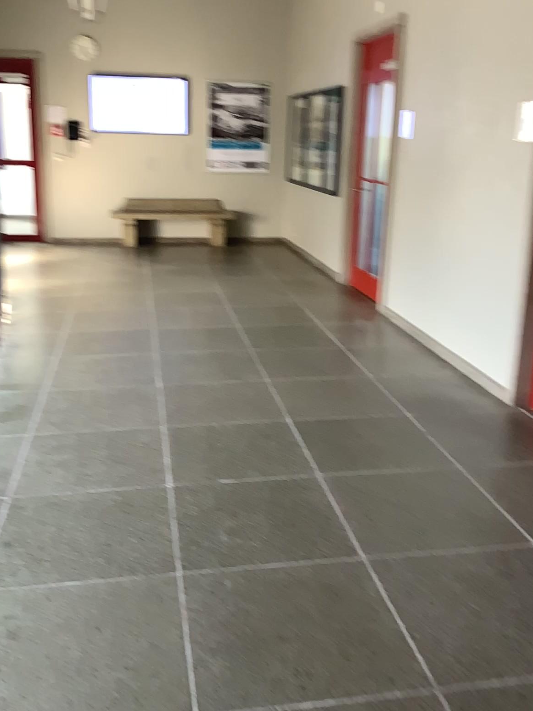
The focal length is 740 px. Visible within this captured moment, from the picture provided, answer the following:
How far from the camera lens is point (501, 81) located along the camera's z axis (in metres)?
4.33

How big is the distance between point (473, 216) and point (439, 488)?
2.09 meters

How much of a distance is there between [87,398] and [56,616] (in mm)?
1992

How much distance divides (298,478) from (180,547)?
756 mm

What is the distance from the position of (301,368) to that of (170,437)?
139 cm

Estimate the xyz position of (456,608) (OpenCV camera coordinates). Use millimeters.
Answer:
(632, 844, 2505)

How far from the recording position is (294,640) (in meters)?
2.33

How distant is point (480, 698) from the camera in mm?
2128

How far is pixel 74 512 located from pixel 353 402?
188cm

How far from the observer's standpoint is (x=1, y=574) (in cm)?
262

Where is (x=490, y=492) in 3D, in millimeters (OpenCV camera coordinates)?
(994, 604, 3311)

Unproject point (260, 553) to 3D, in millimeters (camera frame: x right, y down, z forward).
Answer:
(-25, 741, 2788)

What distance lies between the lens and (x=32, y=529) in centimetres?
291

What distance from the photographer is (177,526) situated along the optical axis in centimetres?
296

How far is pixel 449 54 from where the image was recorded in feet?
16.1

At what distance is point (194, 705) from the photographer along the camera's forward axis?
6.75ft

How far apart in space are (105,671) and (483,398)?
116 inches

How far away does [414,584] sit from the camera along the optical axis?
263 centimetres
